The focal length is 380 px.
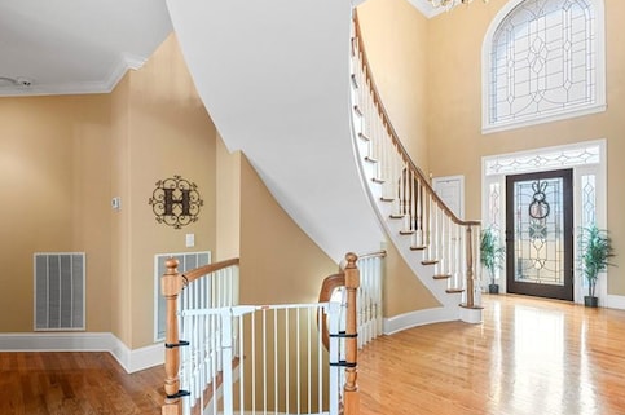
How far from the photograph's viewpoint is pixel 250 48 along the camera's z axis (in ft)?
8.30

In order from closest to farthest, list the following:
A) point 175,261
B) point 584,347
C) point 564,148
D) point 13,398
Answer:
point 175,261 → point 13,398 → point 584,347 → point 564,148

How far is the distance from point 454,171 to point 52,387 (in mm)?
6673

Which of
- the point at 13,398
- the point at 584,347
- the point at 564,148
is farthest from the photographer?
the point at 564,148

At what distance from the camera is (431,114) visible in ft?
25.0

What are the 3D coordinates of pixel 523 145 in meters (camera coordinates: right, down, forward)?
(3.45, -1.01, 6.25)

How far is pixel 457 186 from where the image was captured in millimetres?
7076

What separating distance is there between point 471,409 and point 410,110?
5884mm

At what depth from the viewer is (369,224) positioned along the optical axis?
3.87 meters

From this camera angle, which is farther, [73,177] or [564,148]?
[564,148]

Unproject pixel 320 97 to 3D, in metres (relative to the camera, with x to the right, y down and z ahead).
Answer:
(0.06, -0.80, 2.78)

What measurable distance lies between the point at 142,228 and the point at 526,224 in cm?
581

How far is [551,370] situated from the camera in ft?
10.1

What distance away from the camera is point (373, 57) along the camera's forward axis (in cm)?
635

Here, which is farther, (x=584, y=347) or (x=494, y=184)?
(x=494, y=184)

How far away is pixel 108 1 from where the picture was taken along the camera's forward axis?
7.88 ft

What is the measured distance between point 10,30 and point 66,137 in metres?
1.34

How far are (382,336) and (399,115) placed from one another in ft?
14.4

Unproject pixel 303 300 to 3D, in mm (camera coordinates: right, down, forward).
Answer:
(-99, 1005, 4058)

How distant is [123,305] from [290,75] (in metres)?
2.63

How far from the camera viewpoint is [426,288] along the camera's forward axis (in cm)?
451

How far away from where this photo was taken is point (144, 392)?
2.91 metres

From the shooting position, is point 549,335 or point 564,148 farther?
point 564,148
